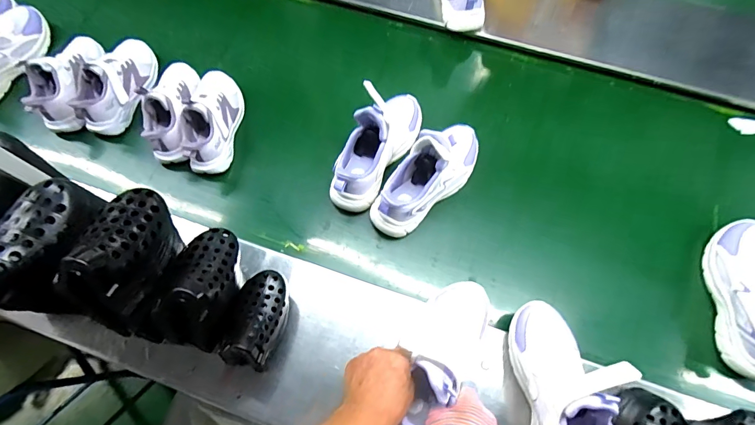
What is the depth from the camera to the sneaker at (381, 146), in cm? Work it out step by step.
Opposite edges: (399, 94), (357, 212)
Real size parallel to the image plane ≈ 21.3 cm
Size in pixels = √((399 − 357)² + (212 − 94)²) = 125 px
Focal length ≈ 390 px
Depth = focal length × real size ÷ size in pixels = 390 × 21.3 ÷ 125 = 66.5 cm
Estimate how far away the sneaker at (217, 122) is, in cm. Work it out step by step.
Opposite edges: (223, 71), (197, 173)
Real size parallel to the image plane ≈ 19.4 cm
Size in pixels = √((223 − 197)² + (173 − 71)²) = 105 px
Depth = focal length × real size ÷ size in pixels = 390 × 19.4 ÷ 105 = 72.1 cm
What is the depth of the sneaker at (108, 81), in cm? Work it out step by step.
Opposite edges: (140, 40), (86, 129)
Real size parallel to the image plane ≈ 19.6 cm
Size in pixels = √((140 − 86)² + (129 − 40)²) = 104 px
Depth = focal length × real size ÷ size in pixels = 390 × 19.6 ÷ 104 = 73.5 cm
